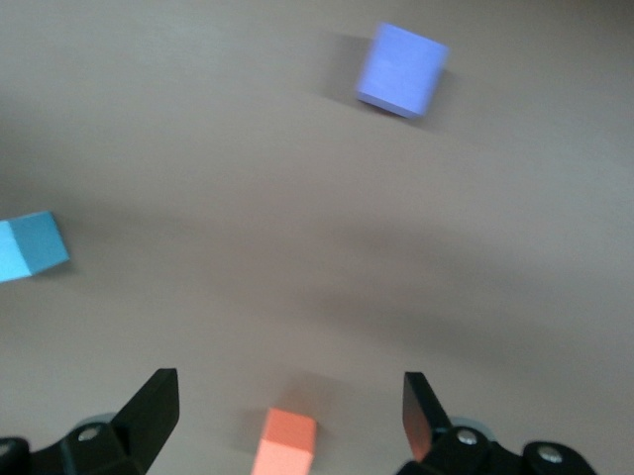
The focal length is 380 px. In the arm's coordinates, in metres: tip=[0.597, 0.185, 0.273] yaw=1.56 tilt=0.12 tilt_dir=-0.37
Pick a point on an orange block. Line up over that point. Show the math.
Orange block: pixel (287, 440)
Where the gripper would land: (317, 235)
Offset right in the image ≈ -0.037 m
Offset up in the image ≈ -0.242 m
Image right, in the arm's axes = (cos(yaw), sin(yaw)) = (cos(1.56), sin(1.56)) = (0.011, 1.000)
Image up, in the arm's axes = (-sin(yaw), cos(yaw)) = (-1.000, 0.011)
Move = offset right · image right + offset up · image up = -0.037 · (0.011, 1.000) + (-0.242) · (-1.000, 0.011) = (0.242, -0.040) m
New position = tip + move = (0.597, 0.185) + (0.242, -0.040) = (0.839, 0.145) m
Distance to move = √(0.242² + (-0.040)²) = 0.245 m
Lined up to begin with (within 0.02 m)? 0.245 ≥ 0.02, so no
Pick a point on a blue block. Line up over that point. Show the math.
Blue block: pixel (32, 246)
Where the gripper would land: (317, 235)
Offset right in the image ≈ -0.308 m
Offset up in the image ≈ -0.002 m
Image right, in the arm's axes = (cos(yaw), sin(yaw)) = (cos(1.56), sin(1.56)) = (0.011, 1.000)
Image up, in the arm's axes = (-sin(yaw), cos(yaw)) = (-1.000, 0.011)
Move = offset right · image right + offset up · image up = -0.308 · (0.011, 1.000) + (-0.002) · (-1.000, 0.011) = (-0.001, -0.308) m
New position = tip + move = (0.597, 0.185) + (-0.001, -0.308) = (0.596, -0.123) m
Distance to move = √((-0.001)² + (-0.308)²) = 0.308 m
Lined up to begin with (within 0.02 m)? 0.308 ≥ 0.02, so no
